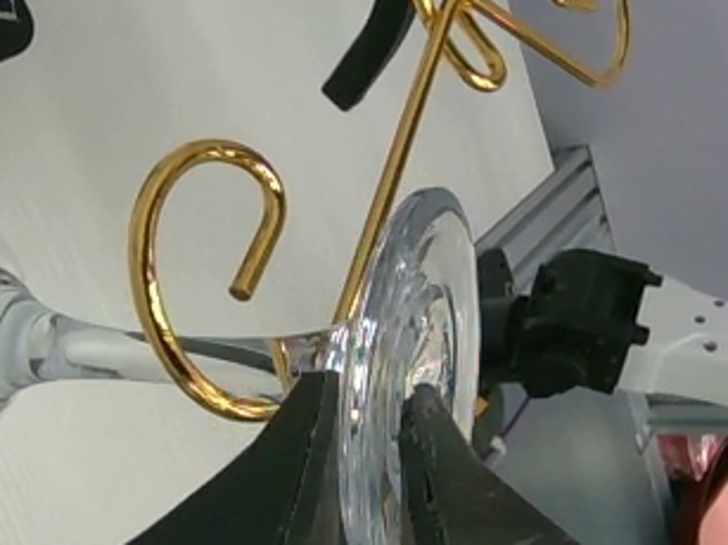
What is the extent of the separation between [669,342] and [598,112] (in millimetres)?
372

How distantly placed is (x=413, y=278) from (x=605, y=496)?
30.78 inches

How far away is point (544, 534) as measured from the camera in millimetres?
85

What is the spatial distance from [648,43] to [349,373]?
2.490 feet

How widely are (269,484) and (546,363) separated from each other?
1.656 feet

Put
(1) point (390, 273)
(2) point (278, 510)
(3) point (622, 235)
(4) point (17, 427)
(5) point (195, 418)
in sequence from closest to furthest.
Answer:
(2) point (278, 510), (1) point (390, 273), (4) point (17, 427), (5) point (195, 418), (3) point (622, 235)

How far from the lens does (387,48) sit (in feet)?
0.820

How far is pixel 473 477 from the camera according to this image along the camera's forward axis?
10.1cm

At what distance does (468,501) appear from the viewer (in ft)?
0.307

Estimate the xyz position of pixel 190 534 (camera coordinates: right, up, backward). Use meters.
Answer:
(-0.016, -0.024, -0.085)

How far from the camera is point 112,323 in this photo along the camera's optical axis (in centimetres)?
46.0

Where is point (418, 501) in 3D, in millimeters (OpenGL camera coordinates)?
(6, -24, -96)

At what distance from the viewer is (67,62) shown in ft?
1.476

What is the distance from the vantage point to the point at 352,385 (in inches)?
5.58

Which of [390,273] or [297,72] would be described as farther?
[297,72]

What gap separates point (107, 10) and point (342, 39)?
0.627 ft

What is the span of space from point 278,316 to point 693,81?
473mm

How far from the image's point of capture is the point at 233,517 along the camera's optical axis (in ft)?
0.292

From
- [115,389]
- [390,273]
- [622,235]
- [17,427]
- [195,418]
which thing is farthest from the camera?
[622,235]

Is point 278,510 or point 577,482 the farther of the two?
point 577,482

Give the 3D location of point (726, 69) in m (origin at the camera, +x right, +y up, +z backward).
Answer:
(0.311, 0.174, -0.794)

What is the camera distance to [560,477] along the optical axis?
2.641 ft

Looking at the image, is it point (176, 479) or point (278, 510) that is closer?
point (278, 510)
